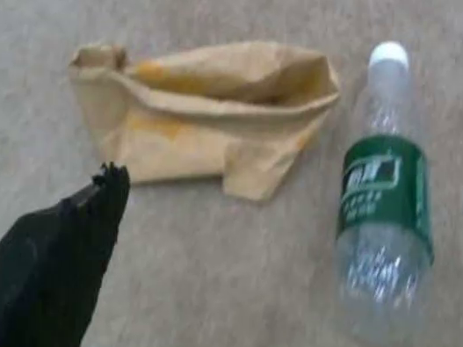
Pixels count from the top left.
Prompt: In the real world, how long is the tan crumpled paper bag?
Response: The real-world length of the tan crumpled paper bag comes to approximately 172 millimetres.

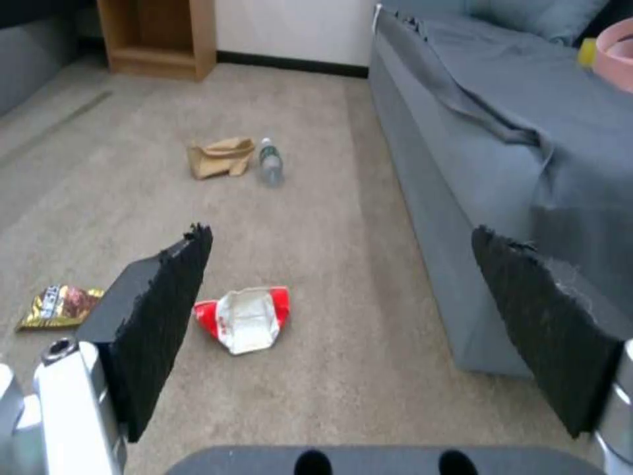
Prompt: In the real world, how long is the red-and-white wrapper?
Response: The real-world length of the red-and-white wrapper comes to approximately 138 millimetres.

